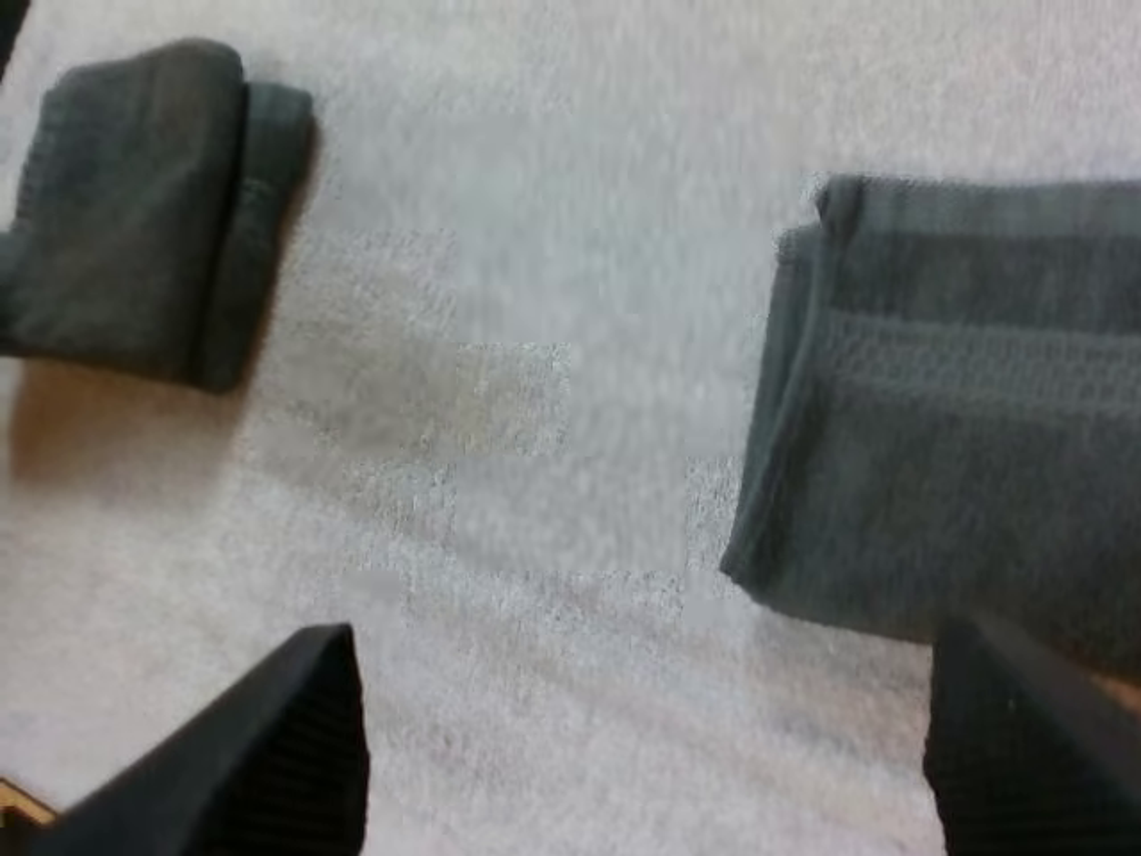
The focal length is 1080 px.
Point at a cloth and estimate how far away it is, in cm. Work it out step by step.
Pixel: (164, 168)
Endpoints: (108, 366), (200, 40)
Apparent span = √((200 − 108)² + (366 − 40)²) = 339 px
Physical span ≈ 15.6 cm
Distance from the camera = focal length × physical span / apparent span = 1080 × 15.6 / 339 = 49.7 cm
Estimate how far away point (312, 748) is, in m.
0.098
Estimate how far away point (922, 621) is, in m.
0.348
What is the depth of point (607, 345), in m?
0.449
